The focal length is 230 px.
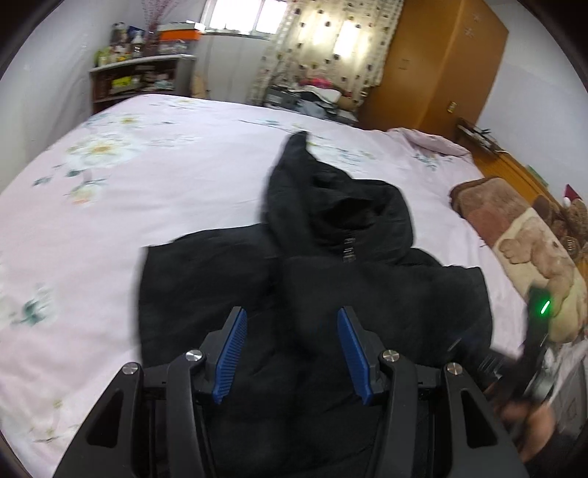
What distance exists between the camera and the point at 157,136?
0.421 metres

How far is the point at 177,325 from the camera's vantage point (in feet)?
0.510

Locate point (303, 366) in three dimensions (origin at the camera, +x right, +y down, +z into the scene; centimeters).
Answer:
(1.1, 8.8, 15.8)

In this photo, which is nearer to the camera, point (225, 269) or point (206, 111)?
point (225, 269)

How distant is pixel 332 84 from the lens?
127.9 centimetres

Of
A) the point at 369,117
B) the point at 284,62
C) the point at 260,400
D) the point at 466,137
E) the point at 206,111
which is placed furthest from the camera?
the point at 369,117

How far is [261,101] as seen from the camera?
1340 millimetres

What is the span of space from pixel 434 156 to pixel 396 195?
0.897m

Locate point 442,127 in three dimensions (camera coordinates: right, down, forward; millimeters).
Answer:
(972, -793, 1037)

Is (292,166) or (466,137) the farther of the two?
(466,137)

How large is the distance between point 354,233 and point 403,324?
0.152 m

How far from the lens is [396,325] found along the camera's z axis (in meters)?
0.182

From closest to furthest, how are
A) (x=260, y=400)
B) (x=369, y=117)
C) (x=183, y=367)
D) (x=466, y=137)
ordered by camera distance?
(x=183, y=367) → (x=260, y=400) → (x=466, y=137) → (x=369, y=117)

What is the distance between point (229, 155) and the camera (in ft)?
1.432

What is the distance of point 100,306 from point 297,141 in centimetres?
37.4

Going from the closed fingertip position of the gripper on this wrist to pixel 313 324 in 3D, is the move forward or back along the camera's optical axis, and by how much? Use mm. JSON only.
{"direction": "forward", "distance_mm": 37}

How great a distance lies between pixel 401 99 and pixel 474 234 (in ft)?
3.744

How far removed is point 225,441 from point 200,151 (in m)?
0.481

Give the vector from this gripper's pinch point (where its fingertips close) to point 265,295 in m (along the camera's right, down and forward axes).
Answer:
(-0.021, 0.002, 0.062)

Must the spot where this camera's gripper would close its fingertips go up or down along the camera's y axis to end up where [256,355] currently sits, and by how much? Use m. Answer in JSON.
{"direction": "down", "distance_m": 0.044}

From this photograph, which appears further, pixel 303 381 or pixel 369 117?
pixel 369 117

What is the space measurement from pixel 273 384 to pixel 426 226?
50.6 centimetres

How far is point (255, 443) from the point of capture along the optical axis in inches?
4.71

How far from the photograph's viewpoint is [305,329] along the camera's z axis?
164 millimetres

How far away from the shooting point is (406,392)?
54 mm

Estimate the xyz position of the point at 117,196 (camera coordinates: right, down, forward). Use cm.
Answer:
(-26.6, -8.5, 26.6)

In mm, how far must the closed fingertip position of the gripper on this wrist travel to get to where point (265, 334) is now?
57
